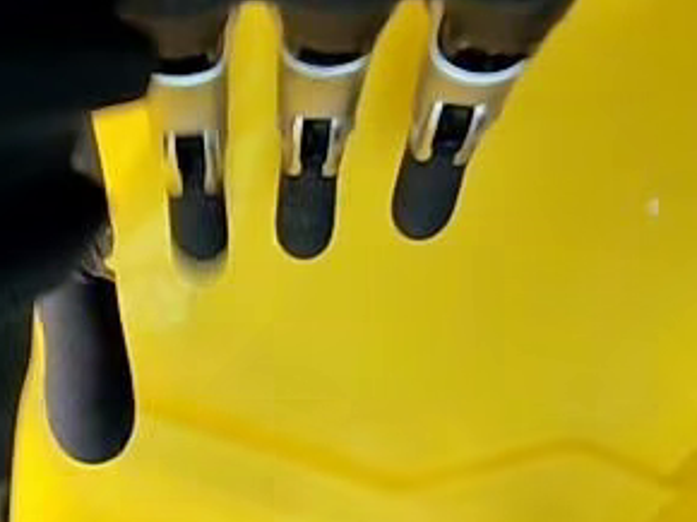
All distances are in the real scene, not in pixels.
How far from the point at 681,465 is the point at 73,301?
0.821 ft

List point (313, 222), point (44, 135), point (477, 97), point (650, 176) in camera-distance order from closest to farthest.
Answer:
point (44, 135) → point (477, 97) → point (313, 222) → point (650, 176)

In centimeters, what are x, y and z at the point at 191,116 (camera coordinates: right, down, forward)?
(-2.9, -2.7, 14.5)

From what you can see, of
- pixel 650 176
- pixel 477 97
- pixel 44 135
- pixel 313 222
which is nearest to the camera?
pixel 44 135

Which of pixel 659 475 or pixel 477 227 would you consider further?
pixel 659 475

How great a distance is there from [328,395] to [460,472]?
0.235 ft

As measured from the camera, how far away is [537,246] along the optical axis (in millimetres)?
237

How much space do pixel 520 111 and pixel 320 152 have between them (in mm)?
77

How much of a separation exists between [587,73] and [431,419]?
0.105 m

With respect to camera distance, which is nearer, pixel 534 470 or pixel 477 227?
pixel 477 227

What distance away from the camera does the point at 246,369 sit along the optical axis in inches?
8.30

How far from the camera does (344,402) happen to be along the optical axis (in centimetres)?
23.0

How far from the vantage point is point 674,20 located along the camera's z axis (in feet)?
0.759

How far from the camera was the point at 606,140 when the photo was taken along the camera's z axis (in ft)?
0.784

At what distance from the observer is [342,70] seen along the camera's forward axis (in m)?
0.146

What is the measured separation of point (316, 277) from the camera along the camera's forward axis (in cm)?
20.7

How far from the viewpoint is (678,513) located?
31.8cm

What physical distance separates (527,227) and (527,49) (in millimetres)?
102

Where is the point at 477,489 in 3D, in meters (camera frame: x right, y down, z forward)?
(0.046, 0.082, 0.280)

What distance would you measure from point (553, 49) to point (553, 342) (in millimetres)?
87

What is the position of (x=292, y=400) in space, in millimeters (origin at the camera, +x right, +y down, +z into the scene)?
(-16, 40, 222)

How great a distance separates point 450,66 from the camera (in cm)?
14.0

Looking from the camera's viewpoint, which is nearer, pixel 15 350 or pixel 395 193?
pixel 15 350
